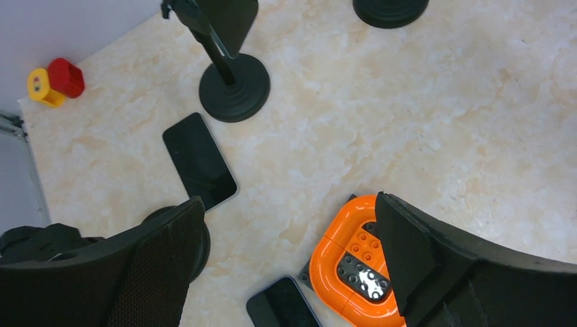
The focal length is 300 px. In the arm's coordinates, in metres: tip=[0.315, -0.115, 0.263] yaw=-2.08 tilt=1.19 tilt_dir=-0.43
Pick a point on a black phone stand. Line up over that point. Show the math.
Black phone stand: pixel (235, 81)
Spot straight below the gripper: (328, 234)
Offset right in the picture: about -0.130 m
Offset up in the picture: about 0.222 m
Picture right, in the arm's axes = (cos(yaw), sin(yaw)) = (cos(-2.08), sin(-2.08)) = (-0.487, -0.873)
Picture up, in the arm's axes = (-sin(yaw), cos(yaw)) = (0.873, -0.487)
Move = offset right * picture right + offset up * picture up = -0.130 * (-0.487, -0.873) + 0.222 * (0.873, -0.487) = (0.257, 0.005) m
Goal = tip + move = (0.315, -0.115) + (0.257, 0.005) = (0.572, -0.110) m
Length of the move = sqrt(0.257^2 + 0.005^2) = 0.257 m
Lined up already (within 0.02 m)? 0.257 >= 0.02, so no
